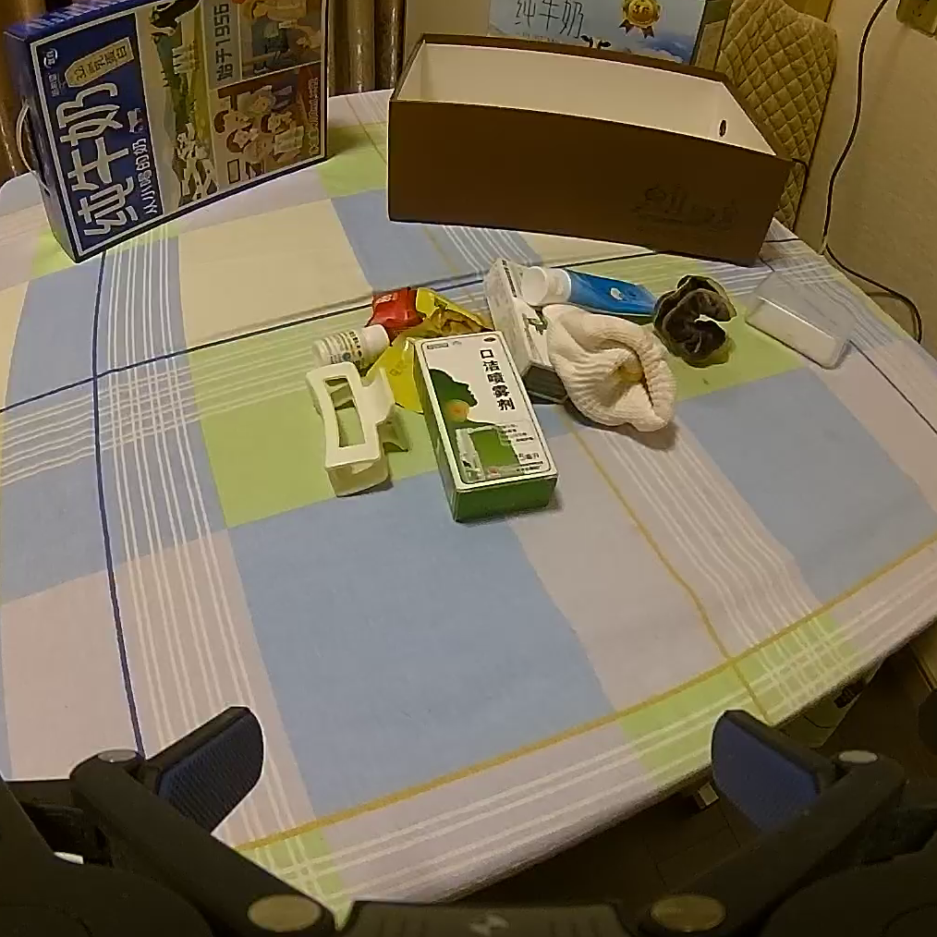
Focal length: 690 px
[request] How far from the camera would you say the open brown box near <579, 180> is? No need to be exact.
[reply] 52 centimetres
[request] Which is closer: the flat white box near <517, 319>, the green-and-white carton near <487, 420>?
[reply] The green-and-white carton
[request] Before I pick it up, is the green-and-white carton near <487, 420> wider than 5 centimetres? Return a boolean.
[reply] True
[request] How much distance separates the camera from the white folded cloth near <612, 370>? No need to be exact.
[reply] 40 centimetres
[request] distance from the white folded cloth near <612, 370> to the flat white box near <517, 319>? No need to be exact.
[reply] 8 centimetres
